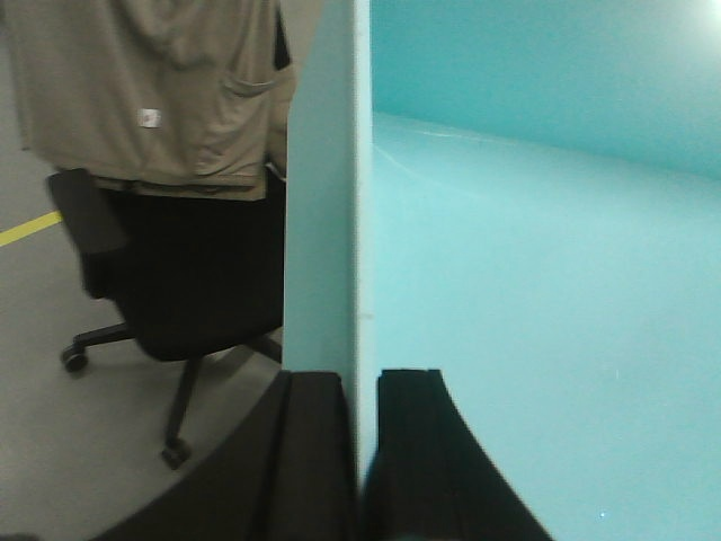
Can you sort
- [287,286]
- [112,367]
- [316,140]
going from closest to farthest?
[316,140], [287,286], [112,367]

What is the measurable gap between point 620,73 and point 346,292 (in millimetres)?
200

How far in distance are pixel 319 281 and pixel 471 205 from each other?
0.122 m

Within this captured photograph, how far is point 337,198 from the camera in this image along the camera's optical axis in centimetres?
14.5

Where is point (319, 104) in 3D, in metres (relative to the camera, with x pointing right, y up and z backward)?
(-0.010, 0.048, -0.188)

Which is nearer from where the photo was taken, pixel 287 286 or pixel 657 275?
pixel 287 286

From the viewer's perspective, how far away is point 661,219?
271 millimetres

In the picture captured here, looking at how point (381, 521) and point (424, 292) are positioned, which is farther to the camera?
point (424, 292)

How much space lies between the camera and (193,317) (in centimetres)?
106.9

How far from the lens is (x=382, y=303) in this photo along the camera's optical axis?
0.226m

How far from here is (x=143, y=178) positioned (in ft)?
3.568

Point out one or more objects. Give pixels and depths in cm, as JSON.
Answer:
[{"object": "blue bin", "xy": [541, 281], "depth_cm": 25.2}]

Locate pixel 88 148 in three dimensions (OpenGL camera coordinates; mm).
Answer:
(-476, 180, -1029)

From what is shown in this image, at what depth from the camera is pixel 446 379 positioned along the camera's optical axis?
22.6 cm

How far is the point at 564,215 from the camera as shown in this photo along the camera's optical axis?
0.263m

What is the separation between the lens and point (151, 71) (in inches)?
38.25

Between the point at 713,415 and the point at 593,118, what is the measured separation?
145mm

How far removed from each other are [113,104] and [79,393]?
0.810 metres
